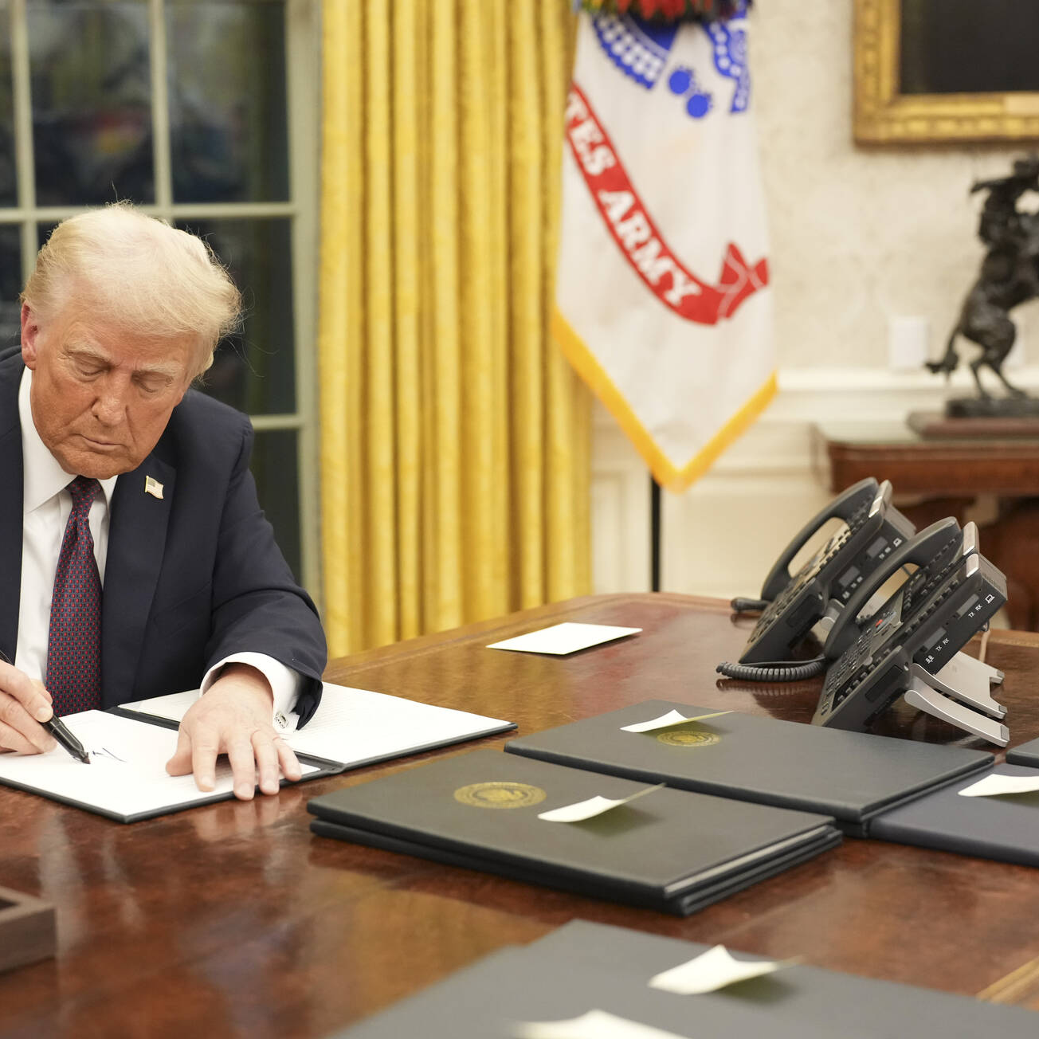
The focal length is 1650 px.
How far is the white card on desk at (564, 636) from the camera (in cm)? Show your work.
Opposite edges: (488, 647), (641, 630)
Physical size across the view ≈ 21.7 cm
Size in the image = √((641 − 488)² + (647 − 630)²) = 154 px
Distance from the camera = focal length × physical size / size in the image = 1650 × 21.7 / 154 = 232.5 cm
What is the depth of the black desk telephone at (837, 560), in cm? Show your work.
Opposite edges: (890, 495), (739, 662)
Physical size across the view ≈ 28.4 cm
Size in the image = √((890 − 739)² + (662 − 495)²) = 225 px
Distance from the camera = focal length × physical size / size in the image = 1650 × 28.4 / 225 = 208.3 cm
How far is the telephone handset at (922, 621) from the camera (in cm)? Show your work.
Opposite edges: (970, 523), (970, 733)
Physical size across the view ≈ 22.0 cm
Size in the image = 733 − 523 = 210 px
Distance from the camera = focal length × physical size / size in the image = 1650 × 22.0 / 210 = 172.9 cm
